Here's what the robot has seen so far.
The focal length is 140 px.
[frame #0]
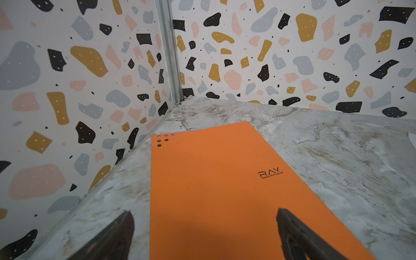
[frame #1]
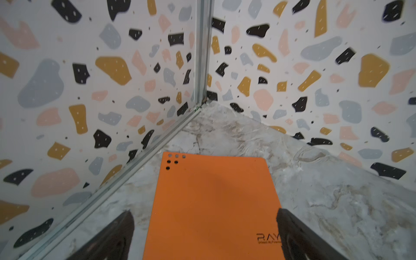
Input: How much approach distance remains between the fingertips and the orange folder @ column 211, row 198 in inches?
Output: Looking down the gripper's axis, the fingertips are behind the orange folder @ column 211, row 198 by 5.4 in.
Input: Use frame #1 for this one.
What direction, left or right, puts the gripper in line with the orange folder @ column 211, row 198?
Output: The orange folder @ column 211, row 198 is positioned to the gripper's right.
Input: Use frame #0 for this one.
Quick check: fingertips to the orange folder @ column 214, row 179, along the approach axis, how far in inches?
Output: Along the gripper's pointing direction, the orange folder @ column 214, row 179 lies ahead of the fingertips by 4.9 in.
